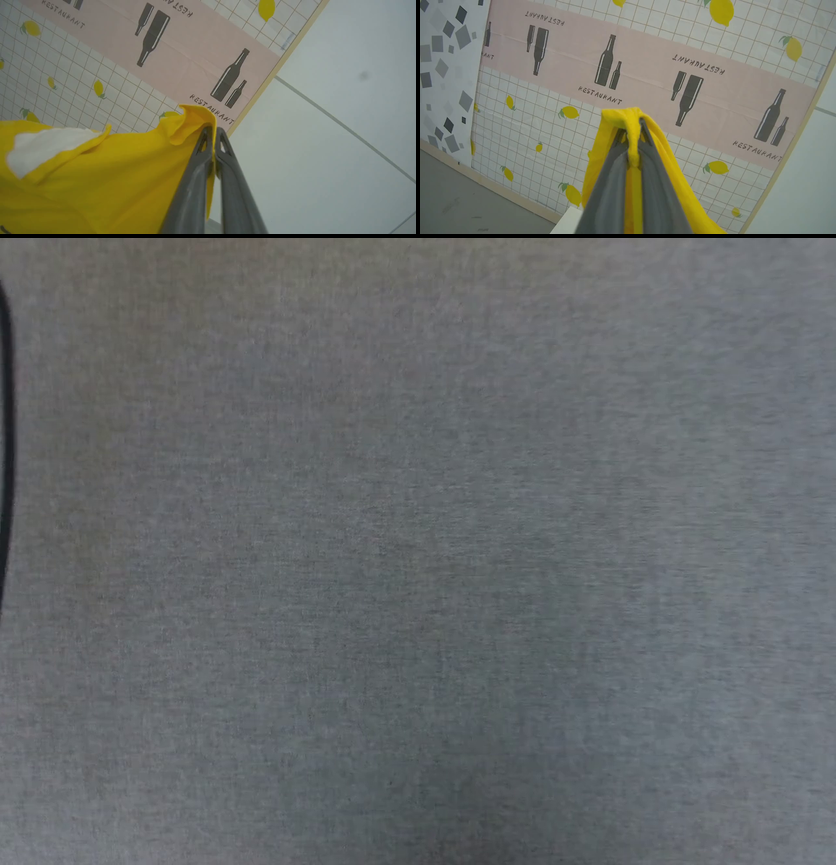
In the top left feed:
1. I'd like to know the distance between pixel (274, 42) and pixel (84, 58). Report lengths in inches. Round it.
25 in.
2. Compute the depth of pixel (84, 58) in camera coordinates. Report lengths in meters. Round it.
0.54 m.
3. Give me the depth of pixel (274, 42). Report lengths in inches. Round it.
19 in.
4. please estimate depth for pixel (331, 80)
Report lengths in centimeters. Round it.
67 cm.
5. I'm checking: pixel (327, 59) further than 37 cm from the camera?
Yes.
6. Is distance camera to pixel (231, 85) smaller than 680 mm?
Yes.
